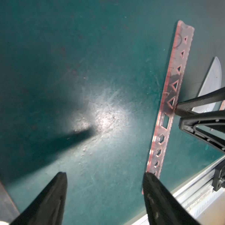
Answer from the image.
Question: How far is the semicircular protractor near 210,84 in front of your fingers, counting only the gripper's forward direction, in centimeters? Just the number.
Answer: 13

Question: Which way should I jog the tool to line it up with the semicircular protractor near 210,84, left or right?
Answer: right

